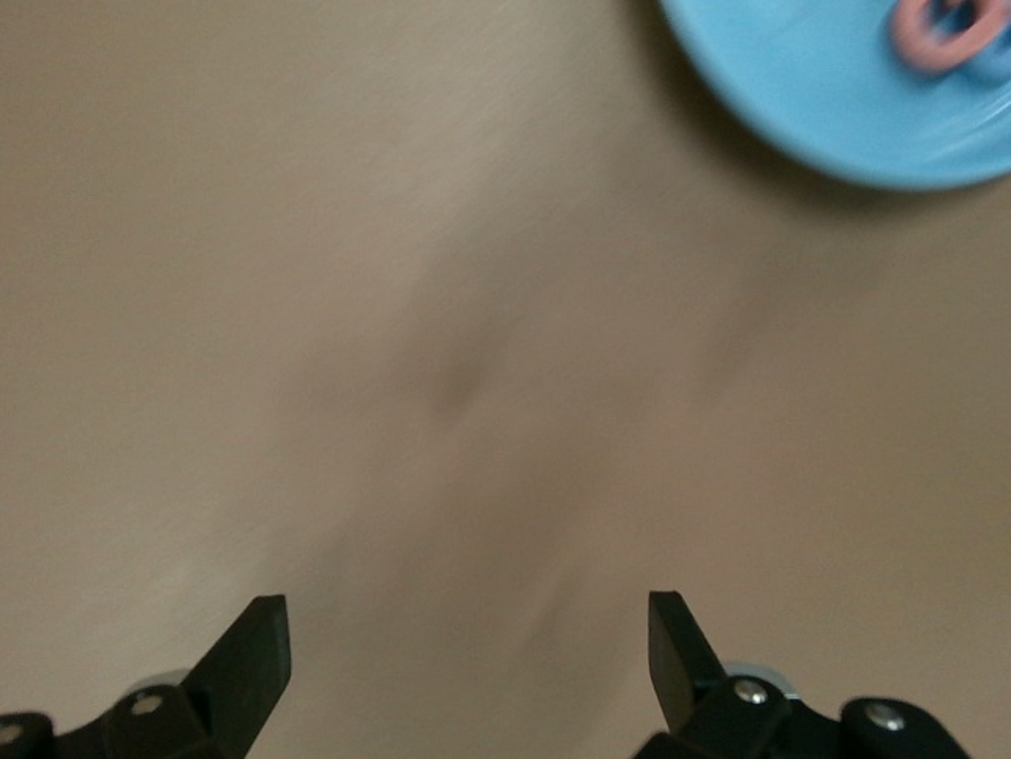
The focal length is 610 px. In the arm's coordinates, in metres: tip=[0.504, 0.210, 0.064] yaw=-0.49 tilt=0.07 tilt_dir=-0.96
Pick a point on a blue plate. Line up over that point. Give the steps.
Blue plate: at (820, 95)
Going straight down, the gripper lands at: (466, 512)
Error right in the image ≈ 0.127 m
Error up in the image ≈ 0.149 m
Image right, in the arm's axes = (cos(yaw), sin(yaw)) = (cos(-0.49), sin(-0.49)) = (0.882, -0.471)
Image up, in the arm's axes = (-sin(yaw), cos(yaw)) = (0.471, 0.882)
Move = error right × image right + error up × image up = 0.127 × (0.882, -0.471) + 0.149 × (0.471, 0.882) = (0.182, 0.072) m
Target = tip + move = (0.504, 0.210) + (0.182, 0.072) = (0.686, 0.282) m
Distance to move = √(0.182² + 0.072²) = 0.196 m
Lined up before moving (within 0.02 m)? 0.196 ≥ 0.02, so no
